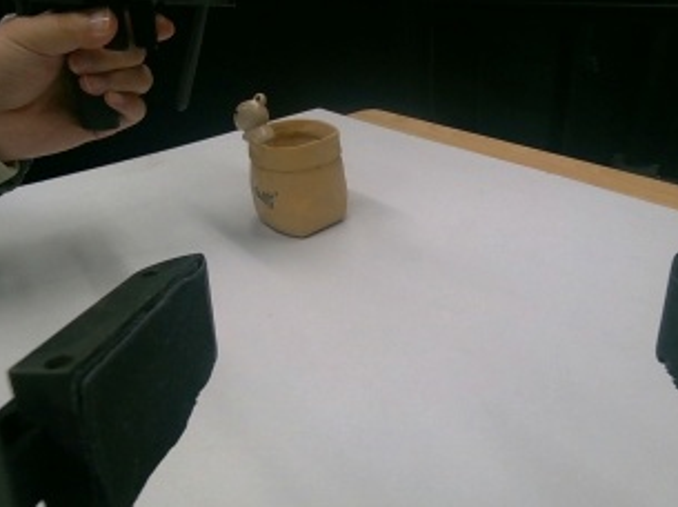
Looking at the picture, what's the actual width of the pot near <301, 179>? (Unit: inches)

3.0 in

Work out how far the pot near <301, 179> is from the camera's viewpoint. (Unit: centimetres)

37.3 cm

